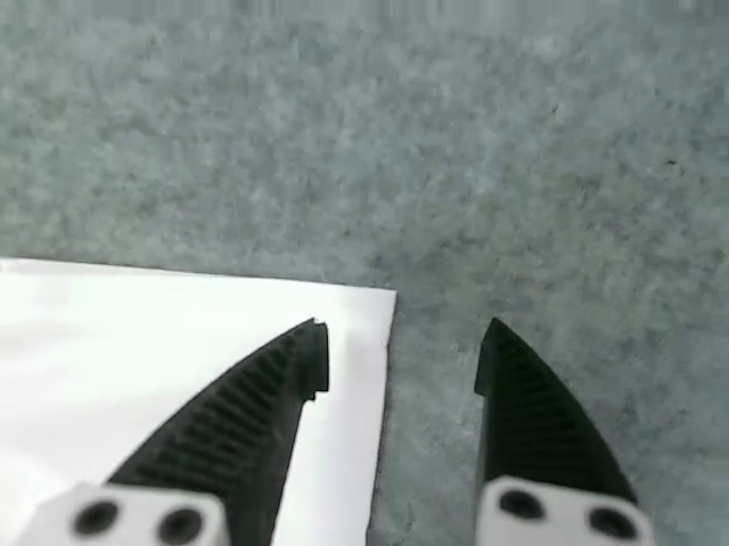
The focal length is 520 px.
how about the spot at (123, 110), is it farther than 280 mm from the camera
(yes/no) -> No
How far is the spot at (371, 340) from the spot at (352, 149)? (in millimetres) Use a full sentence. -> Between the spot at (371, 340) and the spot at (352, 149), the distance is 54 mm.
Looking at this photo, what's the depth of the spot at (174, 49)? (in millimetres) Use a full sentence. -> The spot at (174, 49) has a depth from the camera of 133 mm.
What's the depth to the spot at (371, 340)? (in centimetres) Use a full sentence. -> The spot at (371, 340) appears at a camera distance of 14.8 cm.
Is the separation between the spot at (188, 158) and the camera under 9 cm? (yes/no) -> No
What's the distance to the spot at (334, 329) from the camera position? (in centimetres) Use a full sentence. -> From where the picture was taken, the spot at (334, 329) is about 14.7 cm away.
